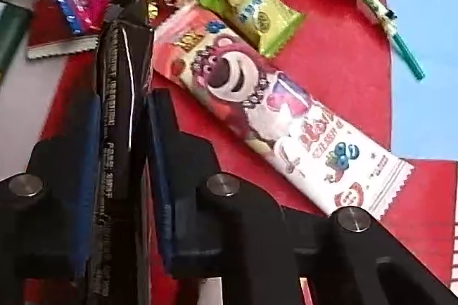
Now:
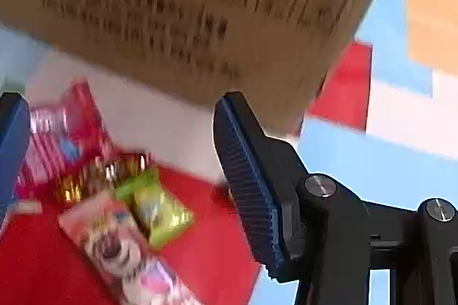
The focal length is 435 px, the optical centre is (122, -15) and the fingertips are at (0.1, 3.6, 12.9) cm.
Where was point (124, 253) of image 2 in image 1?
[236, 73]
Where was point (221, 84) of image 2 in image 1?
out of view
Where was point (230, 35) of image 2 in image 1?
out of view
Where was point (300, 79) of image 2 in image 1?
out of view
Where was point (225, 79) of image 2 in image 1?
out of view
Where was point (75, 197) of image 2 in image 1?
[152, 14]
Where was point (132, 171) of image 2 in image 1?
out of view
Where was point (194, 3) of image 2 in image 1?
out of view
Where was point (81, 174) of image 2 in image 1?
out of view
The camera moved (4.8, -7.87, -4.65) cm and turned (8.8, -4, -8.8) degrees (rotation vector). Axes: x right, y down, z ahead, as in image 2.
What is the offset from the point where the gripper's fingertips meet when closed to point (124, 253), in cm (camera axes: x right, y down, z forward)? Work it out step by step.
In image 1: (236, 73)
Lens distortion: large, but it mostly cancels out here
Corrected for the turn = (236, 73) rotated by (-8.8, 4, 8.8) degrees = (254, 168)
Disparity in x = 254 - 124 = 130 px
Pixels from centre = 254 - 122 = 132 px
Depth = (focal length * move right - pixels from centre * move ahead) / disparity = (435 * 4.8 - 132 * (-4.65)) / 130 = (2088 - (-613.8)) / 130 = 2701.8 / 130 = 20.8 cm
Right of the camera ≈ 0.1 cm
Down from the camera ≈ 14.9 cm
From the fingertips = (right, down, depth) - fingertips = (0.1, 14.9, 20.8) - (0.1, 3.6, 12.9) = (0.0, 11.3, 7.9) cm
Between the fingers? no
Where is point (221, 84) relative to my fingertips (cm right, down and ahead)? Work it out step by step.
In image 1: out of view, so can't triangulate
Depth ≈ 24.7 cm
Right of the camera ≈ 5.8 cm
Down from the camera ≈ 5.9 cm
From the fingertips = (right, down, depth) - fingertips = (5.8, 5.9, 24.7) - (0.1, 3.6, 12.9) = (5.7, 2.3, 11.8) cm
Between the fingers? no
